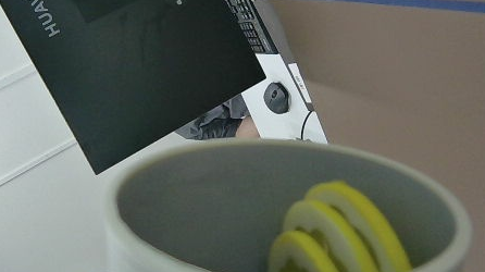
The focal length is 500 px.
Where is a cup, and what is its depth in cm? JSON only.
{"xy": [194, 215], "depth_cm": 15.0}
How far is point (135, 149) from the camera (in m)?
0.765
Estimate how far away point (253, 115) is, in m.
1.533
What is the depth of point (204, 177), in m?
0.152
